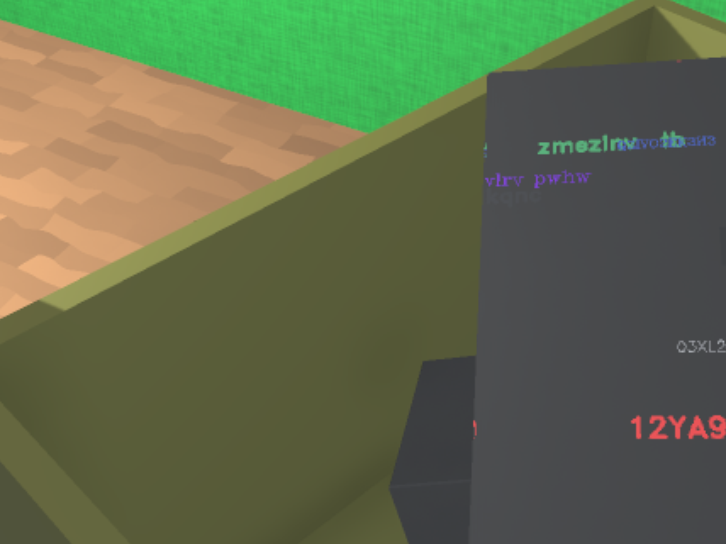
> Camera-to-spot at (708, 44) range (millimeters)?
525
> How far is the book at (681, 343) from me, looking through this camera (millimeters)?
354
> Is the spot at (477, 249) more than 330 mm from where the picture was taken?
yes
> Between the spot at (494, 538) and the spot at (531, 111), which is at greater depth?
spot at (531, 111)
